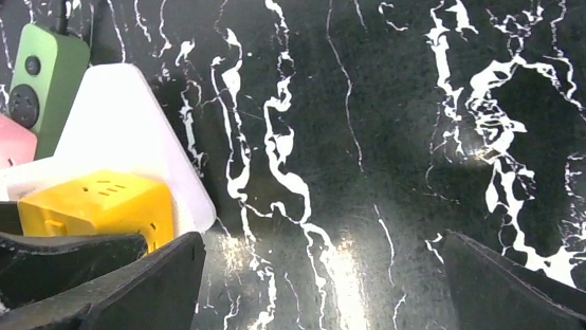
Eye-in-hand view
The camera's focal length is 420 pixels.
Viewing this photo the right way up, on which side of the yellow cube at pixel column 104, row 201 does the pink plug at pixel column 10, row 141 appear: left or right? left
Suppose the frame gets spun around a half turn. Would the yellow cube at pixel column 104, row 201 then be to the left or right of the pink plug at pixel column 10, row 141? left
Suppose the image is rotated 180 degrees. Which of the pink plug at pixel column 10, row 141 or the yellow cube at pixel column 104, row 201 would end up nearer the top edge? the yellow cube
